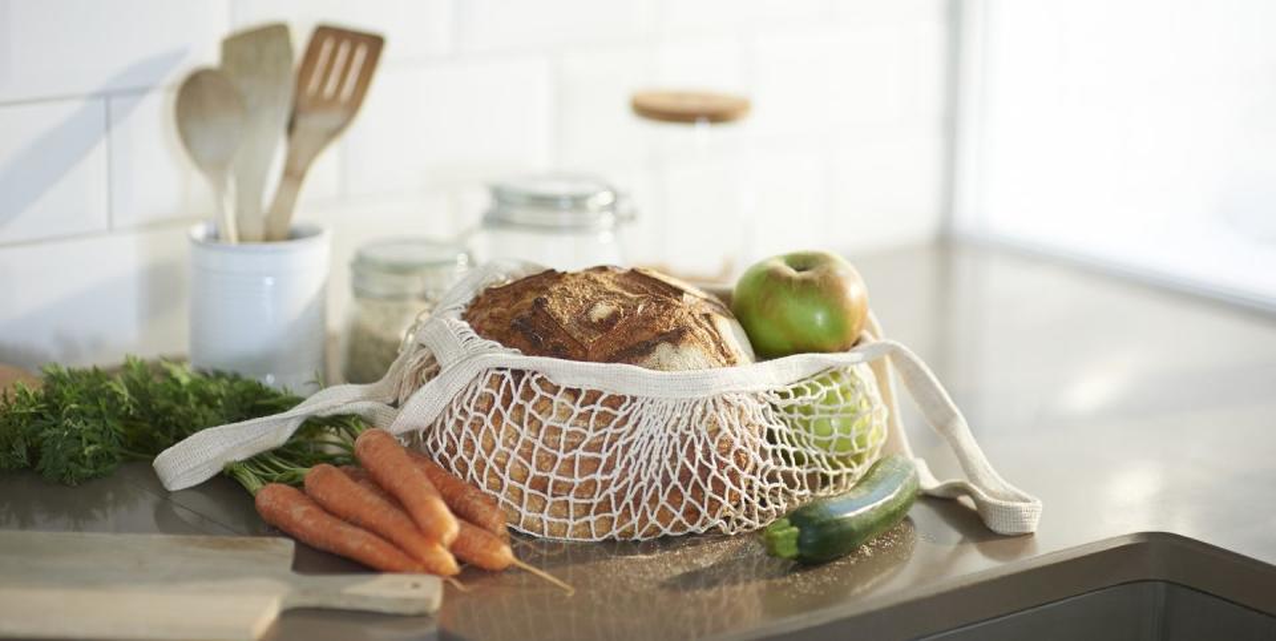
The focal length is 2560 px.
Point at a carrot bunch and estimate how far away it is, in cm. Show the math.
Position in the image: (394, 513)
Opposite edges: (263, 487), (569, 588)
Apparent size = √((569 − 263)² + (588 − 487)²) = 322 px
Actual size ≈ 18.9 cm
Depth = focal length × actual size / apparent size = 2560 × 18.9 / 322 = 150.3 cm
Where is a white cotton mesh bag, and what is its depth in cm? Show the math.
Position in the image: (633, 428)
Opposite edges: (161, 455), (1038, 502)
Apparent size = √((1038 − 161)² + (502 − 455)²) = 878 px
Actual size ≈ 52.9 cm
Depth = focal length × actual size / apparent size = 2560 × 52.9 / 878 = 154.2 cm
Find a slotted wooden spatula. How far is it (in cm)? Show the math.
Position in the image: (322, 108)
Opposite edges: (269, 238), (354, 31)
Apparent size = √((354 − 269)² + (238 − 31)²) = 224 px
Actual size ≈ 15.7 cm
Depth = focal length × actual size / apparent size = 2560 × 15.7 / 224 = 179.4 cm
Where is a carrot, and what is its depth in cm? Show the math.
Position in the image: (469, 540)
Opposite edges: (342, 468), (570, 593)
Apparent size = √((570 − 342)² + (593 − 468)²) = 260 px
Actual size ≈ 15.1 cm
Depth = focal length × actual size / apparent size = 2560 × 15.1 / 260 = 148.7 cm
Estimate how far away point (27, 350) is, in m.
1.81
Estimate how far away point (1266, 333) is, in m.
2.08
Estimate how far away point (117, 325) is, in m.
1.86
